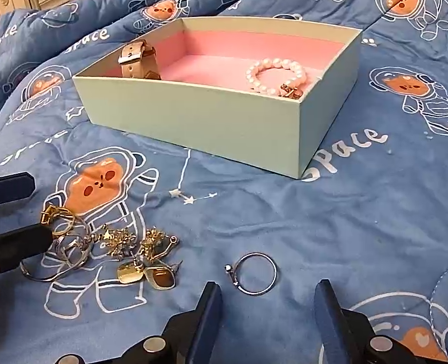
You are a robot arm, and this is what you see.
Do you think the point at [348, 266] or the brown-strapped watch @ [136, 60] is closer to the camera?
the point at [348, 266]

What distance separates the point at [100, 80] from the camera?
~19.7 centimeters

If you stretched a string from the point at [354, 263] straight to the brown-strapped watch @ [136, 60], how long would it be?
~20.0 centimeters

